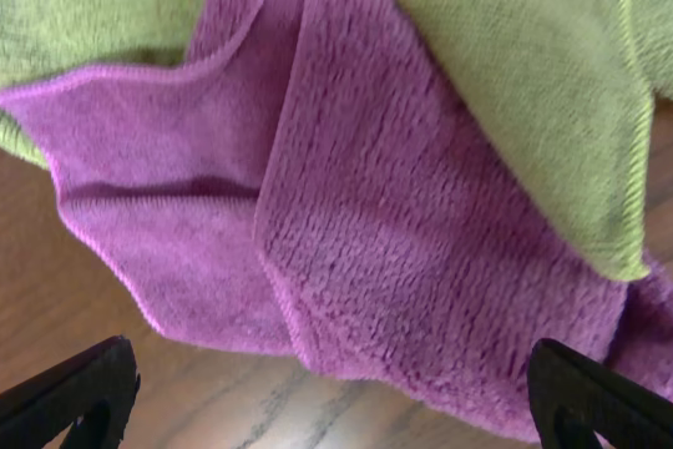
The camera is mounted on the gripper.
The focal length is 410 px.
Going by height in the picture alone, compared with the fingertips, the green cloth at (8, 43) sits higher.
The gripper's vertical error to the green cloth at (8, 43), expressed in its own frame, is 7.0 centimeters up.
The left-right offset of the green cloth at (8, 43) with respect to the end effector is 11.9 centimeters to the left.
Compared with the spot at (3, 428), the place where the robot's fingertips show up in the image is higher.
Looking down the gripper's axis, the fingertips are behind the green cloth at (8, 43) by 9.0 centimeters.
